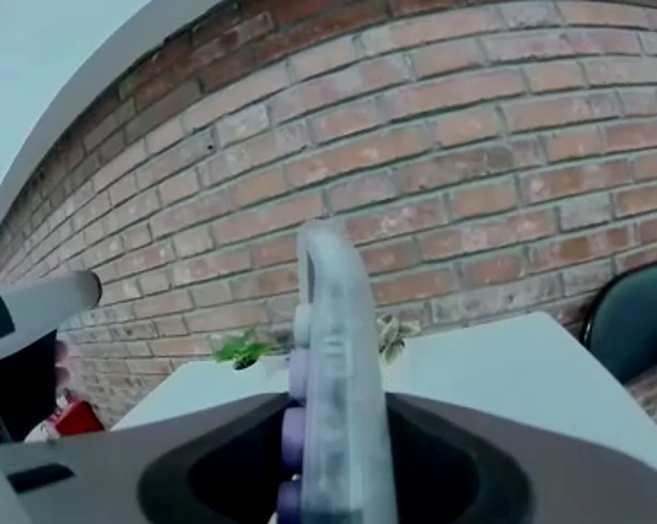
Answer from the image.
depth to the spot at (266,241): 47.3 centimetres
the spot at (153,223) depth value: 52.9 centimetres
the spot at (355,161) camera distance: 40.3 centimetres
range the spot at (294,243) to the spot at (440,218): 24.4 centimetres
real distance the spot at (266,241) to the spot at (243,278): 9.3 centimetres
